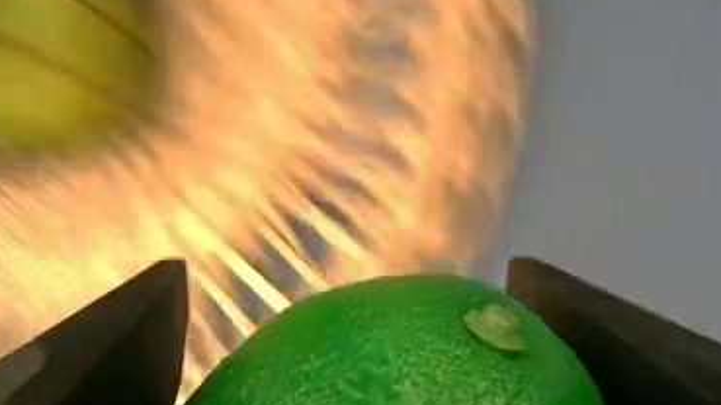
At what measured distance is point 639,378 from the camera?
75mm

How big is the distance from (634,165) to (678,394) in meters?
0.141

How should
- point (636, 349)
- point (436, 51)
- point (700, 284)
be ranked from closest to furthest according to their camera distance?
point (636, 349)
point (700, 284)
point (436, 51)

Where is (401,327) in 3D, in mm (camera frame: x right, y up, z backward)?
(4, -13, -69)

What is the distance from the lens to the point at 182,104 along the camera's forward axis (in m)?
0.250

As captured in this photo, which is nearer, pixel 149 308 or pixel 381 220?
pixel 149 308

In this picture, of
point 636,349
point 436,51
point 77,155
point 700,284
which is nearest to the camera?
point 636,349

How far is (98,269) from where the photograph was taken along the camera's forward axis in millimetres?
264

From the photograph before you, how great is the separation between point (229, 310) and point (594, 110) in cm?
14.5

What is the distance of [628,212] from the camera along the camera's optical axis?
0.648 ft

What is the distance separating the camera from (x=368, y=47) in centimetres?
22.7

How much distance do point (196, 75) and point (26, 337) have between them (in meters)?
0.147

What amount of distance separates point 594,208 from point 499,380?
0.148 m

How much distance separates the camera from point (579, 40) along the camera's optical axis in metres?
0.205

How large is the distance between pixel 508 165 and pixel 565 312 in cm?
12.6

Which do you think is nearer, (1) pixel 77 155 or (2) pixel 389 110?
(2) pixel 389 110

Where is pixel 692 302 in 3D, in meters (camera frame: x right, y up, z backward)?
(0.094, -0.028, -0.190)

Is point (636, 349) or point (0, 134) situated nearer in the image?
point (636, 349)

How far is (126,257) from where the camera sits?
0.257 metres

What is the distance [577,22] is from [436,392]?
172mm

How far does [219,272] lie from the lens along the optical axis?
0.241 metres

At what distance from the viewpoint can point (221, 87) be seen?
0.244 meters

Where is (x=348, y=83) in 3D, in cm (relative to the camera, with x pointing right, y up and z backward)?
(-0.5, 4.3, -22.8)
